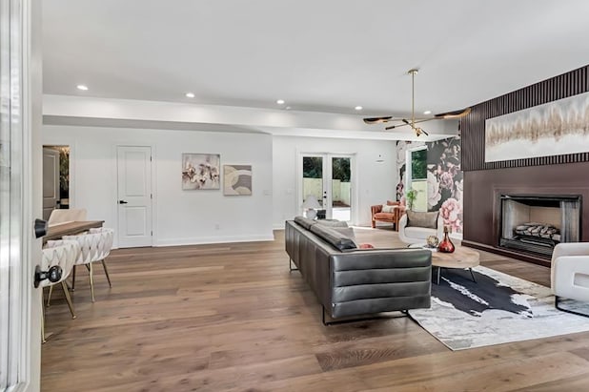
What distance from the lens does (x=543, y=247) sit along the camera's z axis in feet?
14.1

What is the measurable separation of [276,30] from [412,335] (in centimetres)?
288

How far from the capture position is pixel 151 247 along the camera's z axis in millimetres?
5600

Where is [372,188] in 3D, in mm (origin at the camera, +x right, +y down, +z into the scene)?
(2291, -225, 8570)

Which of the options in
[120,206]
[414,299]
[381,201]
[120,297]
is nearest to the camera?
[414,299]

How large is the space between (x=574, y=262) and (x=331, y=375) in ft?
8.19

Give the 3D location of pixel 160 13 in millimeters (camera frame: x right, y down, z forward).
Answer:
(-1121, -1524, 2430)

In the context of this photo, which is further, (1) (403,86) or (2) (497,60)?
(1) (403,86)

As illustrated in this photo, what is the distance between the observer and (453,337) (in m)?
2.27

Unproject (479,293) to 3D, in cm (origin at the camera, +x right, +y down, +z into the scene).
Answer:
(201, 105, 315)

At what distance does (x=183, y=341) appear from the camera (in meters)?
2.25

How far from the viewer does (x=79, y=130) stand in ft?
17.5

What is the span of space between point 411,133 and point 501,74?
2.44 metres

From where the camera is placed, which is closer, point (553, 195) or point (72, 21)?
point (72, 21)

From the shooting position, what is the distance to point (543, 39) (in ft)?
9.36

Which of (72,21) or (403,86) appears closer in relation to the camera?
(72,21)

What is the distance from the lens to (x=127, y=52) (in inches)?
122

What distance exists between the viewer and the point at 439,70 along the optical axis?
3.57 metres

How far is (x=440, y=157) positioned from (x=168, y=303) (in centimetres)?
671

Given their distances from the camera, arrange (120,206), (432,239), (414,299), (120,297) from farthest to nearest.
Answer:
1. (120,206)
2. (432,239)
3. (120,297)
4. (414,299)

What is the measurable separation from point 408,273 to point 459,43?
7.70 feet

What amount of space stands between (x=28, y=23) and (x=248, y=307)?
2.60 metres

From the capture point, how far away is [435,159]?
288 inches
